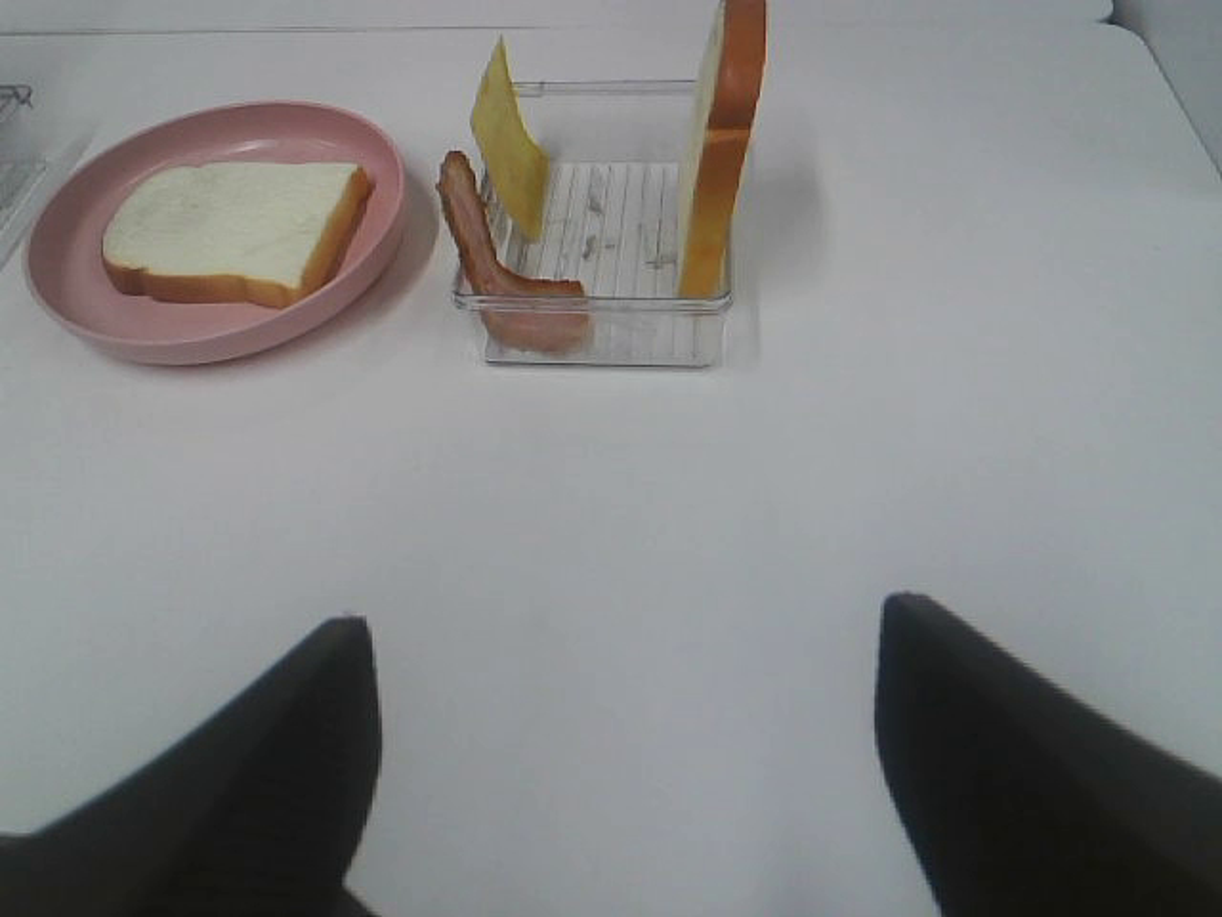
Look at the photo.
**Question:** If the camera pans steadily, which direction, left or right, makes the plate at (142, 329) drop out of view soonest?
**Answer:** right

**Question:** If you stood beside the camera facing the same way as the lens, which side is the plate at (142, 329) on, left or right?
**Answer:** left

